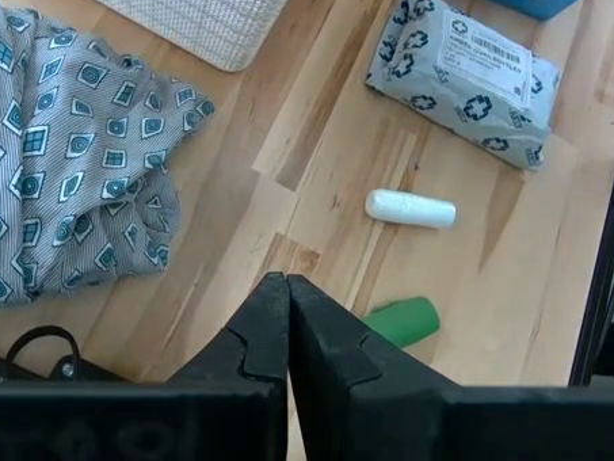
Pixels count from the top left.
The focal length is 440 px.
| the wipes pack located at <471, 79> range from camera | 40 cm |
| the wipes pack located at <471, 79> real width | 11 cm |
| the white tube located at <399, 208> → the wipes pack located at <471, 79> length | 14 cm |
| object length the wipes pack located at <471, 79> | 18 cm |
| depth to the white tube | 38 cm |
